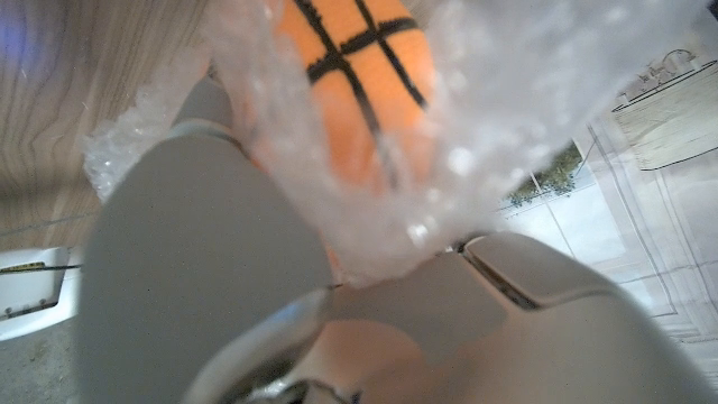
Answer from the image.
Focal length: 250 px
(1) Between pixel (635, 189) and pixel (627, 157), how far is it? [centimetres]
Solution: 5.8cm
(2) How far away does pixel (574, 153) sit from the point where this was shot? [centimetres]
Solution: 43.0cm
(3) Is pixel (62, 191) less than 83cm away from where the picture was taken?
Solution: yes
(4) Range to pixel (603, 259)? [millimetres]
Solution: 486mm
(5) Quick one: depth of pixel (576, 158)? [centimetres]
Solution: 43.1cm
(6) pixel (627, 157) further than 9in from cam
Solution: yes
